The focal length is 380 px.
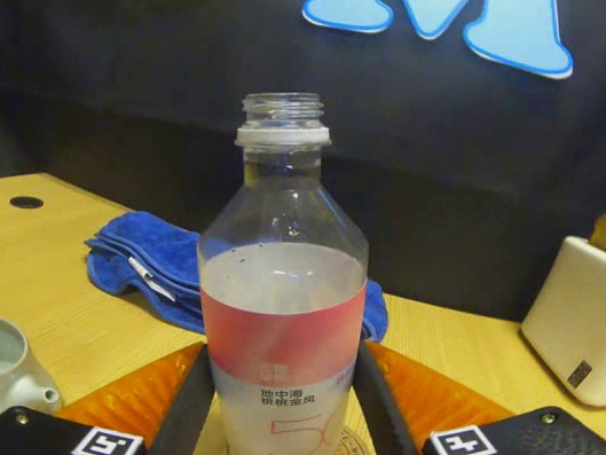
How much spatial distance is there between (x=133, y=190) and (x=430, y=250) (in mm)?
462

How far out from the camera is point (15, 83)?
577 mm

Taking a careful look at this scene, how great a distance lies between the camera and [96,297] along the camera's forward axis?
0.314 m

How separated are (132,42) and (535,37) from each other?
60.9 cm

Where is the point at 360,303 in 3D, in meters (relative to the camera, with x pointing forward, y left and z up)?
(0.114, -0.018, -0.027)

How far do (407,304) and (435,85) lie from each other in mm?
320

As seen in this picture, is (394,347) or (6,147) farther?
(6,147)

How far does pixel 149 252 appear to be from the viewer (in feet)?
1.142

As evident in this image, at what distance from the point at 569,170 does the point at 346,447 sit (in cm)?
44.2

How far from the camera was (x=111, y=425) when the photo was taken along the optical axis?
78mm

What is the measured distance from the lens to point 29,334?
0.746ft

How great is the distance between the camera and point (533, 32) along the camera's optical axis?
35.1 cm

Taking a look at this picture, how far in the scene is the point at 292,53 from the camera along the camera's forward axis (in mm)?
438

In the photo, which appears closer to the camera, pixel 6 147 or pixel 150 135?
pixel 150 135

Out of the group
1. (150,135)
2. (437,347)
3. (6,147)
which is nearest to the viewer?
(437,347)

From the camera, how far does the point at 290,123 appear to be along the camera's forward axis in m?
0.100

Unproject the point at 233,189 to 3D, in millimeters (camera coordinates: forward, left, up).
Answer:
(510, 98, 60)

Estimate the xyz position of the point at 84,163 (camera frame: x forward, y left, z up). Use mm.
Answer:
(571, 393, 123)

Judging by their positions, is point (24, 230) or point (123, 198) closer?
point (24, 230)

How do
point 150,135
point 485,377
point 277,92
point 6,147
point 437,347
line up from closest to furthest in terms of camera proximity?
1. point 485,377
2. point 437,347
3. point 277,92
4. point 150,135
5. point 6,147

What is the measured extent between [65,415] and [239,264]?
0.249 feet

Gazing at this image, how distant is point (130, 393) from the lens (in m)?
0.098

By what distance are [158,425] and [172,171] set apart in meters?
0.498
